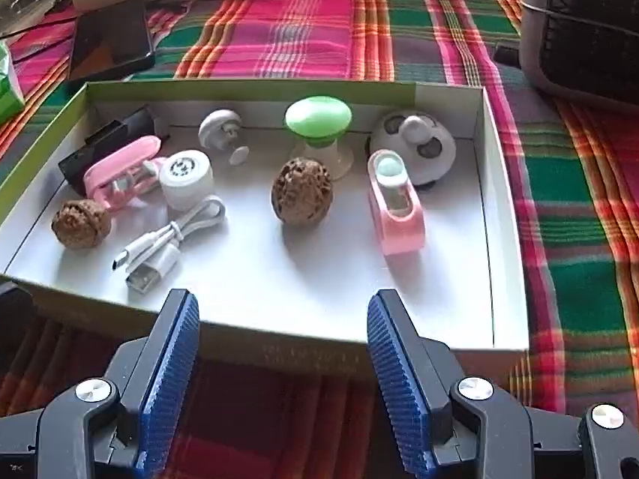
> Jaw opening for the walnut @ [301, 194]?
1.1 inches.
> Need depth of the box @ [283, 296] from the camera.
7.5 inches.
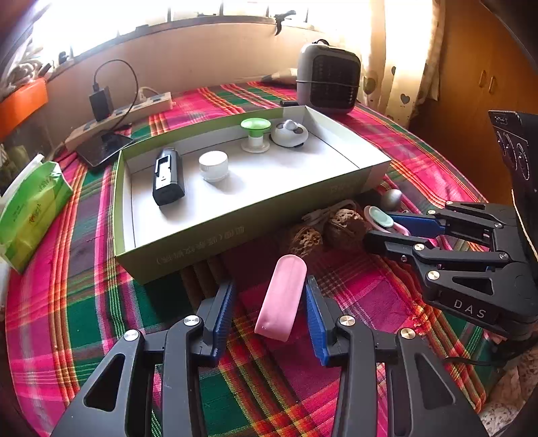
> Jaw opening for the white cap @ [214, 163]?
1.0 inches.
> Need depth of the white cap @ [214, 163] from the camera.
6.8 inches.
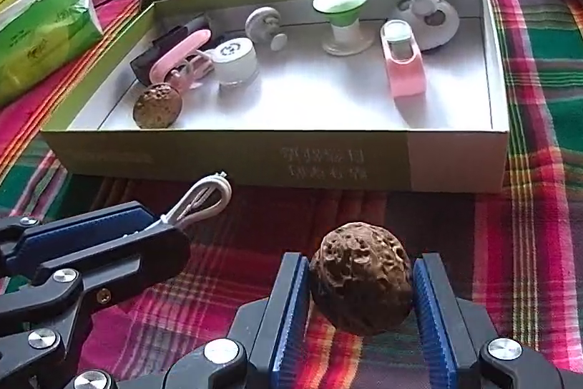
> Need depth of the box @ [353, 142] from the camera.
6.6 inches.
